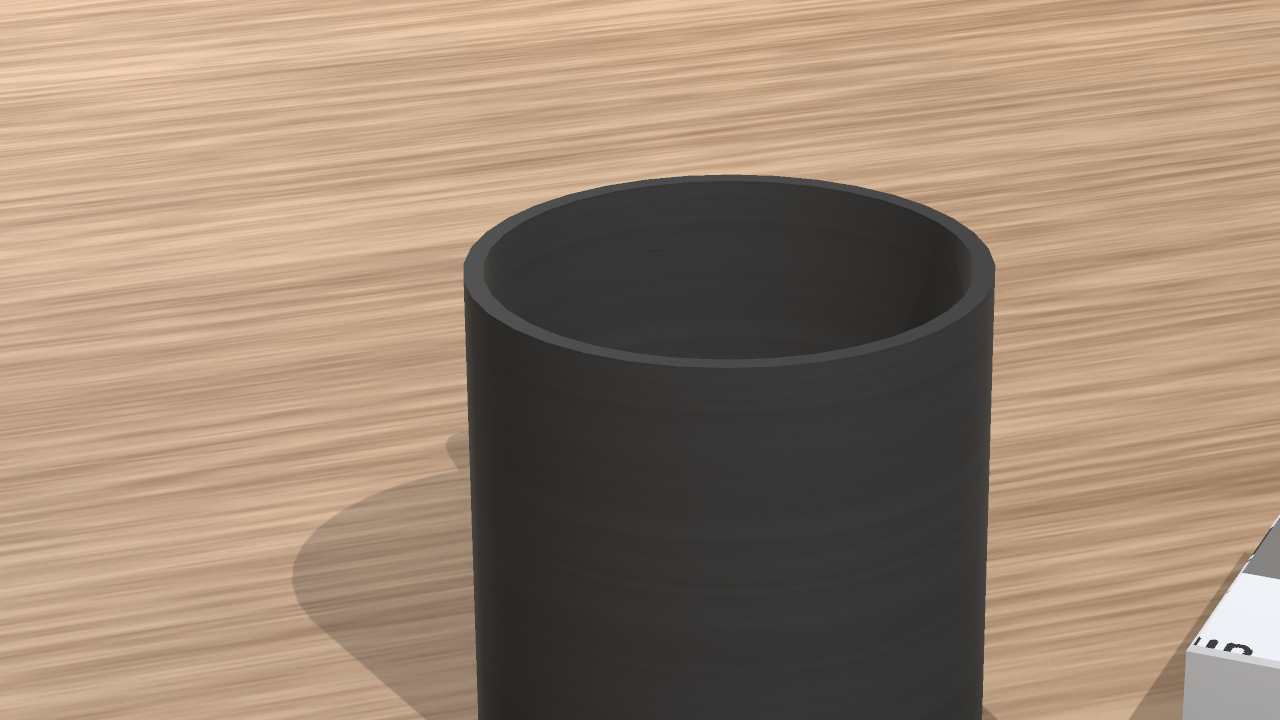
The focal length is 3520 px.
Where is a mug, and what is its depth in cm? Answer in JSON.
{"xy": [732, 469], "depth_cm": 49.4}
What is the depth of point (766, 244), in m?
0.562
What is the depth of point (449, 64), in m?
0.867
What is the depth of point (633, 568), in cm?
50.3
